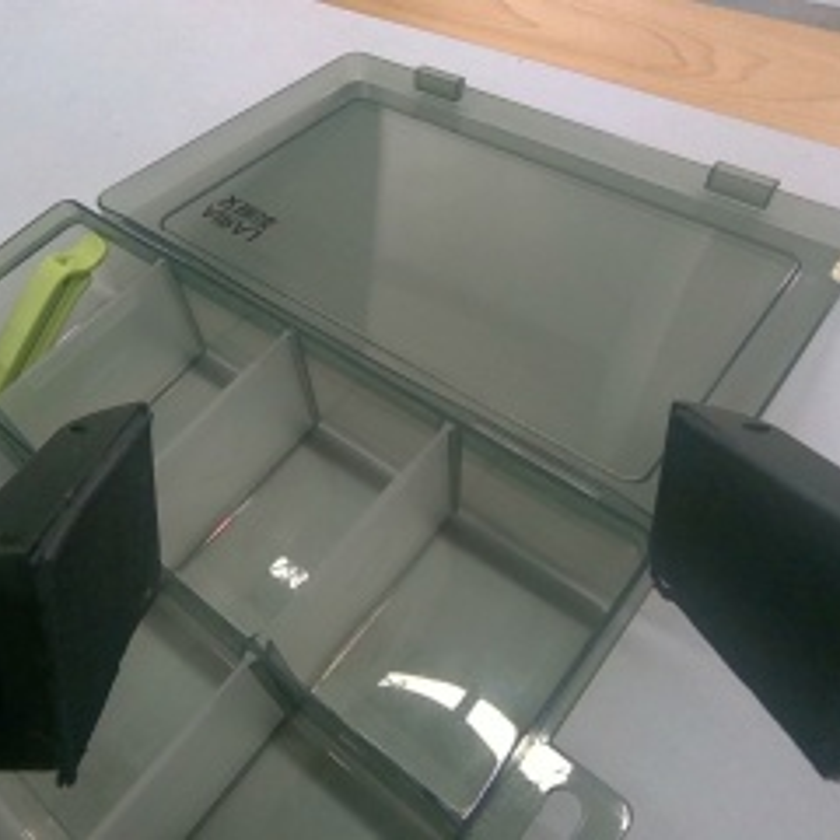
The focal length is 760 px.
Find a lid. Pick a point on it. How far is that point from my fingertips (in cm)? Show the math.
Where the fingertips would meet: pixel (395, 463), depth ≈ 11.2 cm
Lid: pixel (579, 278), depth ≈ 23.9 cm
Ahead = object depth - fingertip depth = 23.9 - 11.2 = 12.7 cm
Right of the fingertips ≈ 6.8 cm
Down from the fingertips ≈ -5.1 cm
Total distance = sqrt(ahead^2 + right^2 + down^2) = sqrt(12.7^2 + 6.8^2 + (-5.1)^2) = 15.3 cm
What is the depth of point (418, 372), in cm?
22.7
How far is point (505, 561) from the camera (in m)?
0.19
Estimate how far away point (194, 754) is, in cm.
14.6
